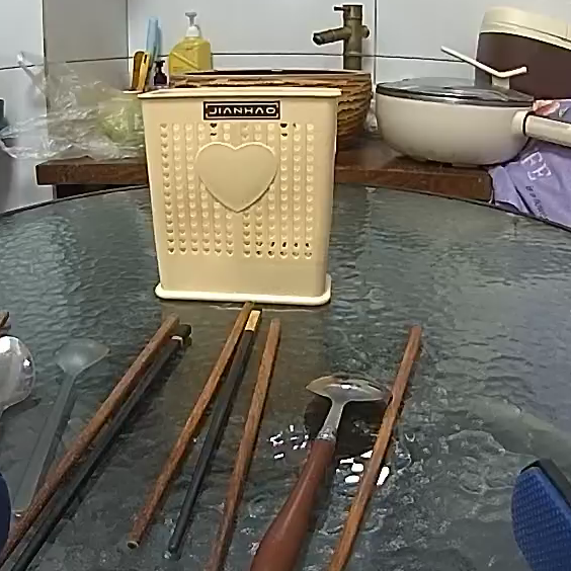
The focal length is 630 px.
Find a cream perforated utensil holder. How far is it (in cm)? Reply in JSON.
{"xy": [241, 195], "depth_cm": 44.0}
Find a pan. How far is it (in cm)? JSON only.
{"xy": [452, 117], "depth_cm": 92.9}
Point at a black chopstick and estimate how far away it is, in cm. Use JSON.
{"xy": [213, 440], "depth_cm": 30.3}
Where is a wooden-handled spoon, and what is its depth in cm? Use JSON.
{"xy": [303, 492], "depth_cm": 24.7}
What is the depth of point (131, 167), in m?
1.05
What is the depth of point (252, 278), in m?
0.47
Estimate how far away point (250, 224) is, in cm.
44.9
